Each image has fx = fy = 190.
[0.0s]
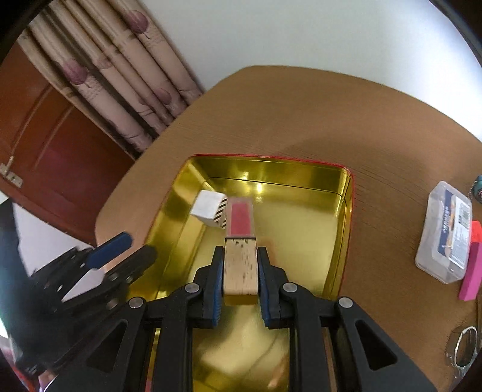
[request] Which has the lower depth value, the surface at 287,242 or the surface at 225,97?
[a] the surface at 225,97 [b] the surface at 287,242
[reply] b
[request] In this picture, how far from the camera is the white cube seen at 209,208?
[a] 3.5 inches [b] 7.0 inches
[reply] b
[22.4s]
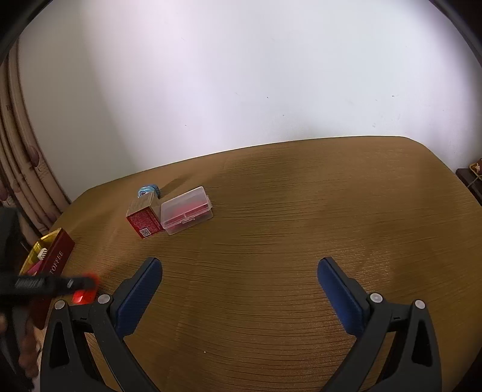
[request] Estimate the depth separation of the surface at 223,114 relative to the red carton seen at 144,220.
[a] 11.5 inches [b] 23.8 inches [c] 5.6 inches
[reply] c
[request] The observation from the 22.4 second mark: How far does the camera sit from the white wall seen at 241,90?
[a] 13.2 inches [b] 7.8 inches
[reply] a
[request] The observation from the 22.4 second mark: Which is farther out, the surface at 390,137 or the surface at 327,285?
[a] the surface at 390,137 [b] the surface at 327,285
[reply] a
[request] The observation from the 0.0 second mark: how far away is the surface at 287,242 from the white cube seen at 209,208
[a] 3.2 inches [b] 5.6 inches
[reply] a
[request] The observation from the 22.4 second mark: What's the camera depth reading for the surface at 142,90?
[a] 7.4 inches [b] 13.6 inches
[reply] b
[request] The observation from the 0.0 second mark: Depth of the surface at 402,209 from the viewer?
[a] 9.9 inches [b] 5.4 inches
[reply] b
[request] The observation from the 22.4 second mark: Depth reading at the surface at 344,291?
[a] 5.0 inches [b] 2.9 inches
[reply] b
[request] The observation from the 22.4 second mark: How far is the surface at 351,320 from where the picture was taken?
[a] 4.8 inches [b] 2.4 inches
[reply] b
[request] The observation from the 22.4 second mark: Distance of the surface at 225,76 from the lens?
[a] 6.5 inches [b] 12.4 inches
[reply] b
